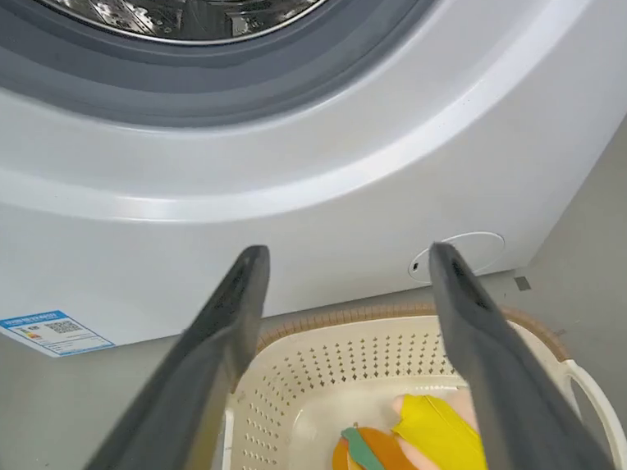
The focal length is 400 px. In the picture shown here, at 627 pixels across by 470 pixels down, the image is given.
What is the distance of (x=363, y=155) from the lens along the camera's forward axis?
31.8 centimetres

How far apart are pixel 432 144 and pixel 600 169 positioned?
485mm

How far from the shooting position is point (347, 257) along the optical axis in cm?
41.3

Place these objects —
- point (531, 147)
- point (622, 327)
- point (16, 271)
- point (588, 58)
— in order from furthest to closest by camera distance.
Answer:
point (622, 327) > point (16, 271) > point (531, 147) > point (588, 58)

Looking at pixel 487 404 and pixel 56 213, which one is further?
pixel 56 213

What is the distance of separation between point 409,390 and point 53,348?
416 mm

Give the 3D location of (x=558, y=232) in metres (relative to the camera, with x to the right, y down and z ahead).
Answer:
(0.356, -0.003, 0.548)

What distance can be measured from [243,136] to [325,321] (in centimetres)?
17.6

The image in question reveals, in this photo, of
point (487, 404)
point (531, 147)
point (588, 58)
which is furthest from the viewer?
point (531, 147)

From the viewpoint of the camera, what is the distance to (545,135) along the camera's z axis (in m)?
0.298

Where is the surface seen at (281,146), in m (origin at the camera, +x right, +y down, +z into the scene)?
(-0.025, -0.067, 0.307)

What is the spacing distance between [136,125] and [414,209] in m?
0.229

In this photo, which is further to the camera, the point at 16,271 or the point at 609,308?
the point at 609,308

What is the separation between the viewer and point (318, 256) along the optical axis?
403 millimetres

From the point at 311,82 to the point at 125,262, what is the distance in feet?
0.763

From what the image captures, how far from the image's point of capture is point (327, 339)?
38.2 centimetres

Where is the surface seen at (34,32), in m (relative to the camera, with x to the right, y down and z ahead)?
(-0.176, -0.128, 0.265)

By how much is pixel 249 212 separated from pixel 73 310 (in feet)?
0.749

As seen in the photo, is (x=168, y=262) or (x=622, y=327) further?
(x=622, y=327)

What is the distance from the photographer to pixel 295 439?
0.446m

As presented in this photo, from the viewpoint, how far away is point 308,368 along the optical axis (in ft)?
1.400

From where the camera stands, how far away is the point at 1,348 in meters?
0.564

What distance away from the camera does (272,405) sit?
42.1cm
